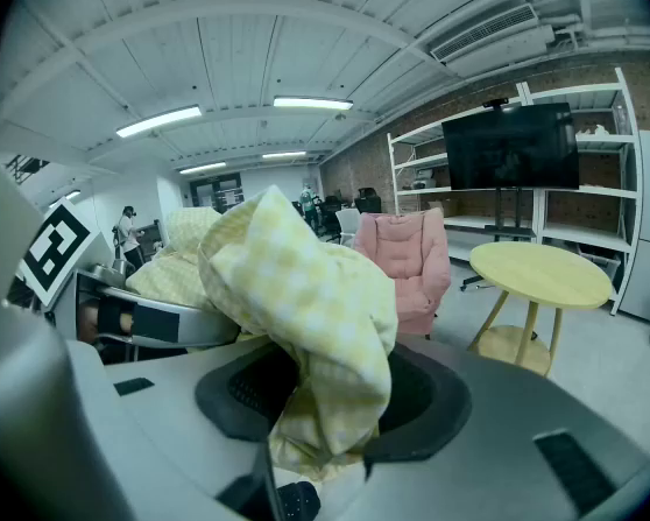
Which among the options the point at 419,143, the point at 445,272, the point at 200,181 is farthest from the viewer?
the point at 200,181

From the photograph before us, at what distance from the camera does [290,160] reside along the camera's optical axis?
17.450 ft

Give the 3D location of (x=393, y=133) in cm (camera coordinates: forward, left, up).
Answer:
(287.4, -136.2, 254.9)

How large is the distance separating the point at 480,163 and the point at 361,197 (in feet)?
5.73

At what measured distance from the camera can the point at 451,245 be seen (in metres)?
2.25

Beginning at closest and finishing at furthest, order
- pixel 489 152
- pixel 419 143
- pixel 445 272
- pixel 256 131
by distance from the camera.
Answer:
pixel 445 272
pixel 489 152
pixel 419 143
pixel 256 131

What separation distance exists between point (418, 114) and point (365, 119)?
47.33 inches

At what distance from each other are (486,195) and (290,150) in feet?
15.05

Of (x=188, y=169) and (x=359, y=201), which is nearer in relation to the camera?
(x=359, y=201)

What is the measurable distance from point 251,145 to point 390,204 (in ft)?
12.77

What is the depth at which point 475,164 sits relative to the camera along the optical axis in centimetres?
117.0

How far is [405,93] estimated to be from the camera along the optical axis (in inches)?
86.54

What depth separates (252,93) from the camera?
6.174 feet

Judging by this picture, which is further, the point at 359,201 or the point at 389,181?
the point at 389,181

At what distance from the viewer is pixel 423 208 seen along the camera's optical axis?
109.88 inches

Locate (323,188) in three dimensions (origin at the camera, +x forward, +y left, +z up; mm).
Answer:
(6159, 82, 2661)

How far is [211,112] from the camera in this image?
79.61 inches

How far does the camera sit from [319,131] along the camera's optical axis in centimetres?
382.1

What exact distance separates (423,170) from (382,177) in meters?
1.20

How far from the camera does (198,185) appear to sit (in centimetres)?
489.6

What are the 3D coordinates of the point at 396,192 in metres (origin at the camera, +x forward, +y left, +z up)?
(2.570, -1.152, 1.080)

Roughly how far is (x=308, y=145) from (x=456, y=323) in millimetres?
5387

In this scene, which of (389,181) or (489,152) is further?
(389,181)
